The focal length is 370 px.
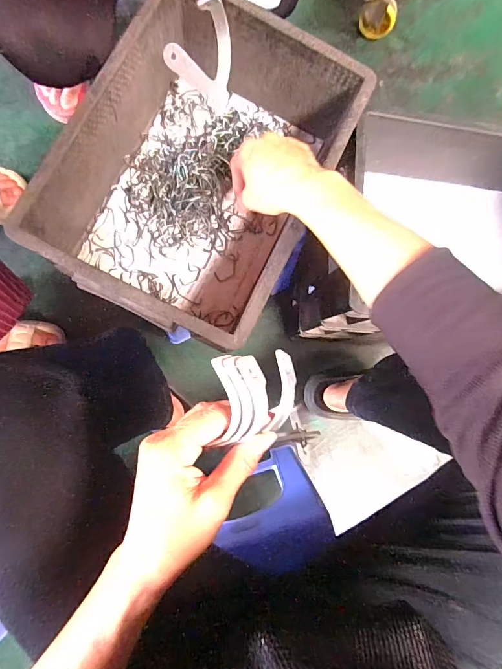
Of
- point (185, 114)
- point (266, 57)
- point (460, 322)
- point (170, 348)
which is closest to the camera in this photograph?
point (460, 322)

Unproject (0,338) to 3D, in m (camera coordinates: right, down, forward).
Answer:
(-0.410, 0.007, 0.590)

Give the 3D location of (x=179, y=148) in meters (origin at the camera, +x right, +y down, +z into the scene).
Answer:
(-0.093, -0.238, 0.470)

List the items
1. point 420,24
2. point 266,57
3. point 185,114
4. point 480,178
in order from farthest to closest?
1. point 420,24
2. point 480,178
3. point 185,114
4. point 266,57

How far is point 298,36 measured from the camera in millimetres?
389

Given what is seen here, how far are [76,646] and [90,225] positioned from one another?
0.408 metres

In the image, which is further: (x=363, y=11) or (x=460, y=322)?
(x=363, y=11)

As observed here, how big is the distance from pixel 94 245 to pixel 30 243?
11.9 centimetres

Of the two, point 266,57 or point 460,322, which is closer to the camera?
point 460,322

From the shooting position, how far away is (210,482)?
0.227 metres

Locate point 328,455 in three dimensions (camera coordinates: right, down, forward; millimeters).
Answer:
(156, 246, 750)

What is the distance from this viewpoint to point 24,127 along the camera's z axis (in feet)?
2.298

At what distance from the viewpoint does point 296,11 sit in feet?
2.689

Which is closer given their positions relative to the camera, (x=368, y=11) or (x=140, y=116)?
(x=140, y=116)

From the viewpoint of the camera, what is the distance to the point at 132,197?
45.5 centimetres

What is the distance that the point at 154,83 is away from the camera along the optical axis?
17.27 inches

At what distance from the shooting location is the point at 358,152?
42.7 centimetres

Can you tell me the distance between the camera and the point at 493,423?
8.05 inches

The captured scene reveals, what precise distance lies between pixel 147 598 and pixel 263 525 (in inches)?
10.70

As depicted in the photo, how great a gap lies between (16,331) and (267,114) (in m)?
0.521

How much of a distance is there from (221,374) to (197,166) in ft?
1.130

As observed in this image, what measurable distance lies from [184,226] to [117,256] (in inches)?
3.63

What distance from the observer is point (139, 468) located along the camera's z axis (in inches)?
9.02
